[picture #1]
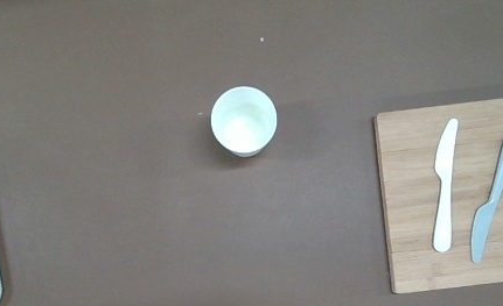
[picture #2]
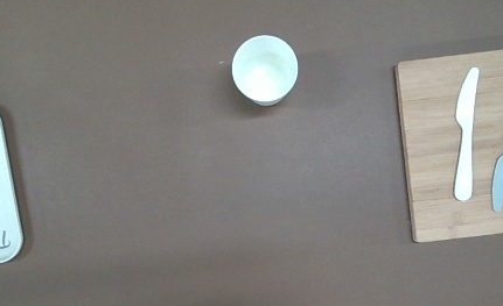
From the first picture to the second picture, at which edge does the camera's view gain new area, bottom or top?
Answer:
bottom
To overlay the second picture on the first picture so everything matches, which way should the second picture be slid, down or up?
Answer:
down
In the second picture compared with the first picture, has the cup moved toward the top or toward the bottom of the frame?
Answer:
toward the top
